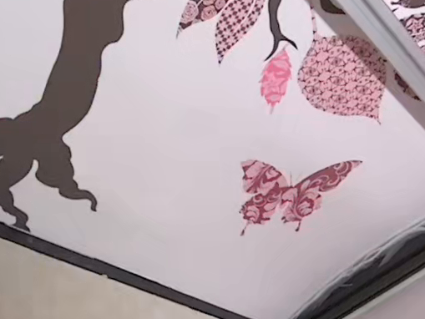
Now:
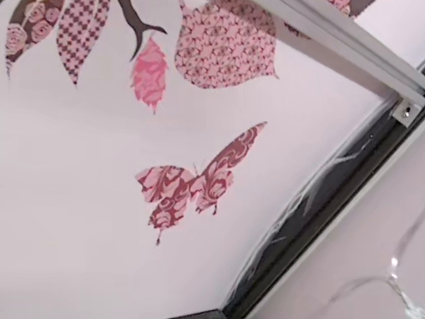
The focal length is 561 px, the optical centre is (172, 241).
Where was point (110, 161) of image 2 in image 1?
[223, 141]
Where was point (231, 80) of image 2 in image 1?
[339, 109]
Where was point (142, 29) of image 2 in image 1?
[279, 38]
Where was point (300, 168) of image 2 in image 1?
[384, 221]
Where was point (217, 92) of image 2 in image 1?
[325, 115]
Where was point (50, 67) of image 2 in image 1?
[206, 42]
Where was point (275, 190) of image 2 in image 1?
[357, 234]
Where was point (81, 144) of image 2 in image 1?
[209, 114]
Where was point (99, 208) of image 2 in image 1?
[206, 176]
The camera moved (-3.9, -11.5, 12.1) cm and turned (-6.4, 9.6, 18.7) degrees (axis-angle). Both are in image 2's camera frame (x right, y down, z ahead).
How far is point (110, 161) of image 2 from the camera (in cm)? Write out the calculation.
Same point in image 1: (223, 141)
Lens distortion: small, but non-square pixels can throw off triangulation
Depth by eye ≈ 54.3 cm
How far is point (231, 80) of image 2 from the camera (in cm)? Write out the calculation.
Same point in image 1: (339, 109)
Lens distortion: small, but non-square pixels can throw off triangulation
Depth by eye ≈ 56.2 cm
